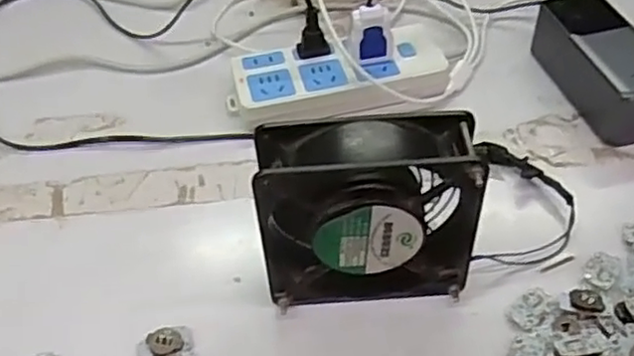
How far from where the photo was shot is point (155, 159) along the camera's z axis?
50.8 cm

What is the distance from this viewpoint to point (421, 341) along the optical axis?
0.402 metres

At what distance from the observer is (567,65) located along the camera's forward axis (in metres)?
0.518

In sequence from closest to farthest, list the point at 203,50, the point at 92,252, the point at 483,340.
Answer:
the point at 483,340, the point at 92,252, the point at 203,50

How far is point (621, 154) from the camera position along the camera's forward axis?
1.594 feet

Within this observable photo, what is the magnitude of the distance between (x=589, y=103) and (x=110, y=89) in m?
0.389

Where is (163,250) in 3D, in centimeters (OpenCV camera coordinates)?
(-10.4, 4.9, 45.0)

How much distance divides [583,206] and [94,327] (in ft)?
1.084

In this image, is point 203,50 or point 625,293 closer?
point 625,293

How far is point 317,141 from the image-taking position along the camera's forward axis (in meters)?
0.355

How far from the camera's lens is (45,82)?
0.577 metres

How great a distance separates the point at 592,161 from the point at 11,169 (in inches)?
17.22

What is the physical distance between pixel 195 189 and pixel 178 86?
0.122 metres

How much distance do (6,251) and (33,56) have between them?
220mm

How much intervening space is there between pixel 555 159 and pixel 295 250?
212mm

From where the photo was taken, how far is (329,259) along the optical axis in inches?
14.94

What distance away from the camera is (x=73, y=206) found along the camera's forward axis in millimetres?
482

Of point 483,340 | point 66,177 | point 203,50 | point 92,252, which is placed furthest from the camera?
point 203,50

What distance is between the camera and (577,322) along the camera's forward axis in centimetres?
38.6

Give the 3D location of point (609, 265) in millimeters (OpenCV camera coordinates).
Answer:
(183, 54, 416)

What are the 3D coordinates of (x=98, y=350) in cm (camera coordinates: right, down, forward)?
(-13.0, 10.3, 39.7)

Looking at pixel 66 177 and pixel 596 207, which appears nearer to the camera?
pixel 596 207

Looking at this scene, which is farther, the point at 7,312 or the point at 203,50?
the point at 203,50
